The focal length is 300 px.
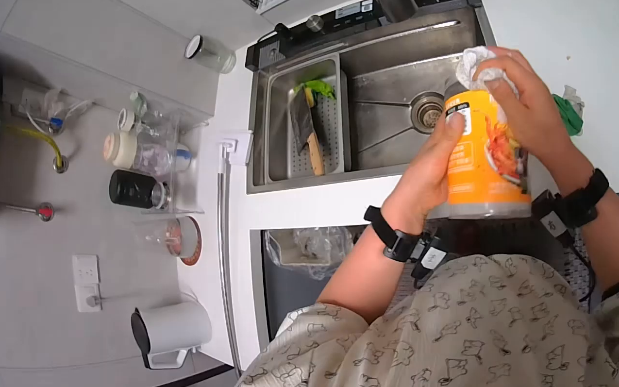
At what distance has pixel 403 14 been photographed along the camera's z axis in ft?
1.17

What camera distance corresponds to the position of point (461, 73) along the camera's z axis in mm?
263

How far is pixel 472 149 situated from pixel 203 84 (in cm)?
92.6

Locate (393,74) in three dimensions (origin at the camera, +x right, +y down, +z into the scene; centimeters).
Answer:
(24.3, -35.5, 81.3)

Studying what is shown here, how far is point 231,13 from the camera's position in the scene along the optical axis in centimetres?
86.7

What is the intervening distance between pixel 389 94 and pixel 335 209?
1.280ft

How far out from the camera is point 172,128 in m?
0.85

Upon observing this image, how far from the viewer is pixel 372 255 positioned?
1.116ft

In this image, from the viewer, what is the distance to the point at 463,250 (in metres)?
1.21

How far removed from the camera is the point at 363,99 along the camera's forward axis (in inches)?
35.42

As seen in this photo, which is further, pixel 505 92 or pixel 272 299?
pixel 272 299

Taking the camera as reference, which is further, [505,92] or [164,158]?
[164,158]

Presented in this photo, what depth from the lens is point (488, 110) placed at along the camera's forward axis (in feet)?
0.83

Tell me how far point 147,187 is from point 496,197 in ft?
3.07

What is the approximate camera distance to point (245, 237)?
810 mm

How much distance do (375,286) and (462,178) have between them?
0.16 metres

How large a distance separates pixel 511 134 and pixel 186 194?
3.248ft

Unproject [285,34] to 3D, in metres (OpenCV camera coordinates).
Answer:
(-0.084, -0.435, 0.744)

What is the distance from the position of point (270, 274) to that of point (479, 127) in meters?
0.76

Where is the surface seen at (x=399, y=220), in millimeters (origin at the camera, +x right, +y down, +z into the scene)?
(102, 32, 328)
